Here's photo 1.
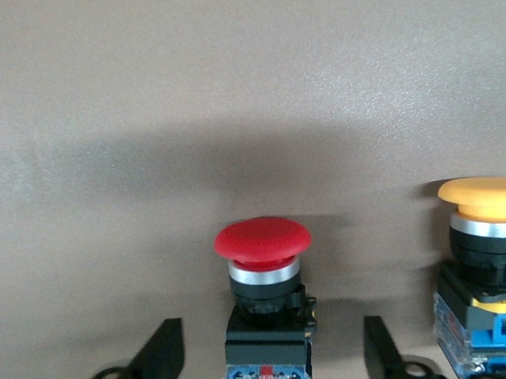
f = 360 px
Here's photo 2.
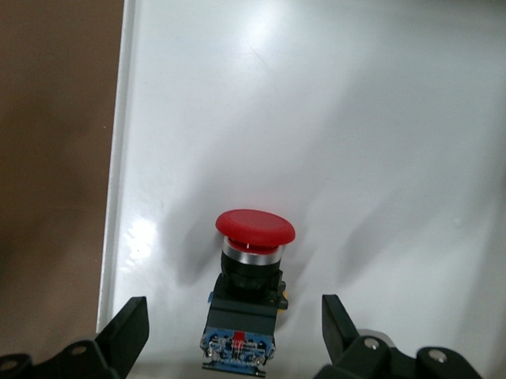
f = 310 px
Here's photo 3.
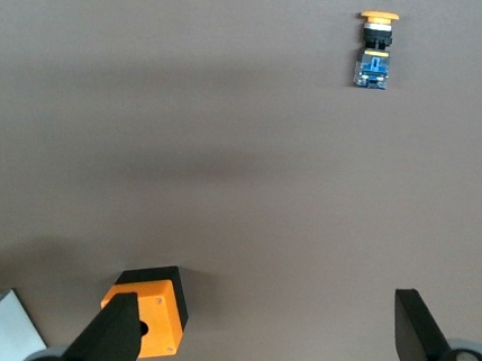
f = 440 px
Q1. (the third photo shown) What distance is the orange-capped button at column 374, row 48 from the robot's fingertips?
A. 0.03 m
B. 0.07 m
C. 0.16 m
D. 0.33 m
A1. D

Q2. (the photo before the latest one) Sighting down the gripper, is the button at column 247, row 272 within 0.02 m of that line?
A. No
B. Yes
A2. B

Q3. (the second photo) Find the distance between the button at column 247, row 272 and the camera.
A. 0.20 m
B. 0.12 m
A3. A

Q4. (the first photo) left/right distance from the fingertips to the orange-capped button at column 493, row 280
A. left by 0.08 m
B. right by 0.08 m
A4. B

